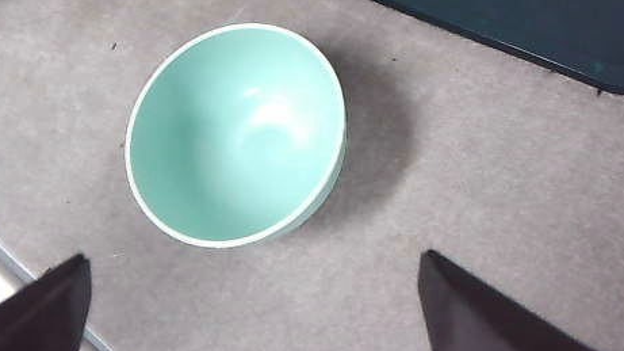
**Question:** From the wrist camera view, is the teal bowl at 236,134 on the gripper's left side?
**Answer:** Yes.

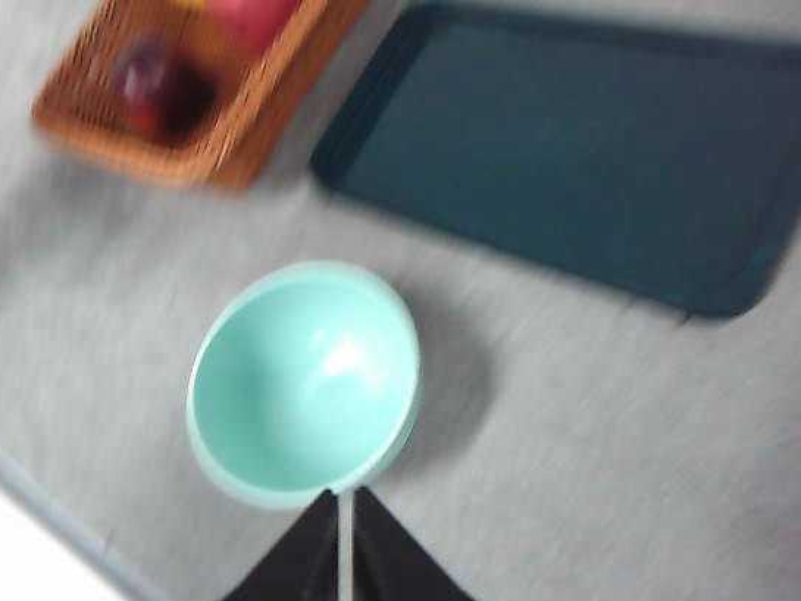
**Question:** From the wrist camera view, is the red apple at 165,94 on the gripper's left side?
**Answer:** Yes.

